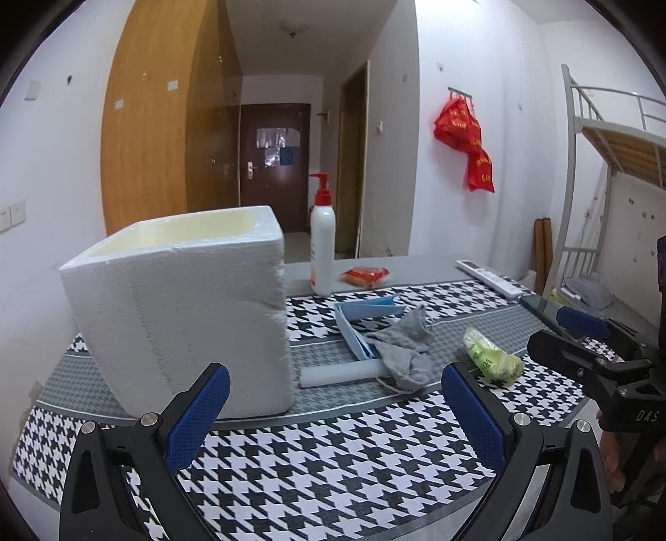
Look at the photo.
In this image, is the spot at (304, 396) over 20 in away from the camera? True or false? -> False
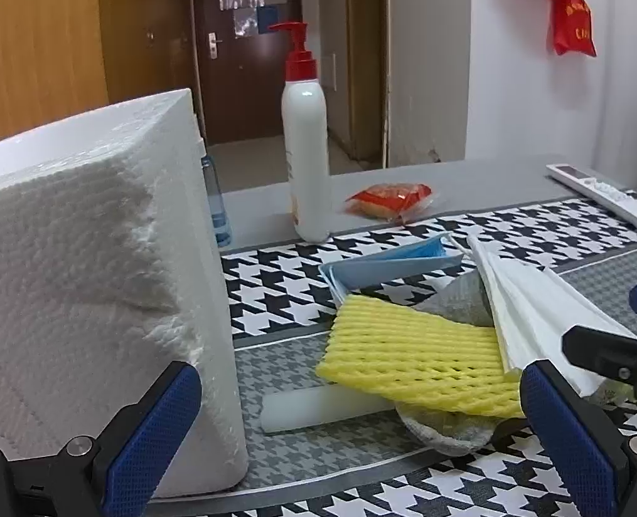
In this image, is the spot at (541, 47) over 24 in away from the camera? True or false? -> True
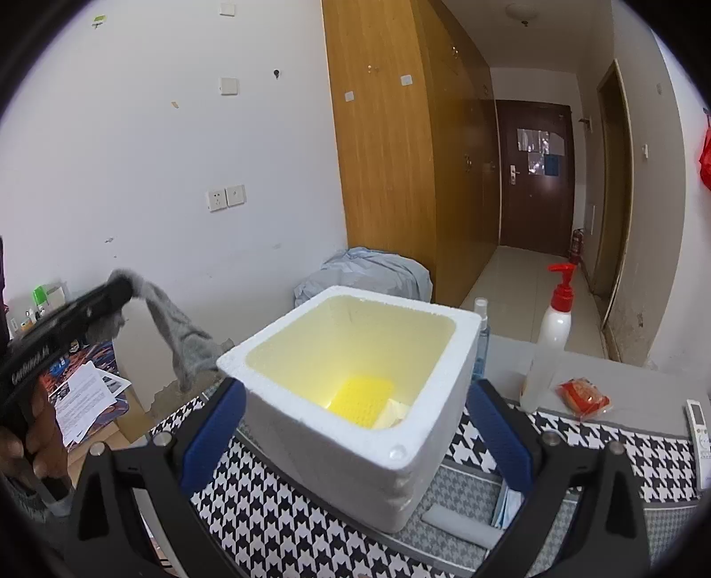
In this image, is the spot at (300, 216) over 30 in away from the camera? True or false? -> True
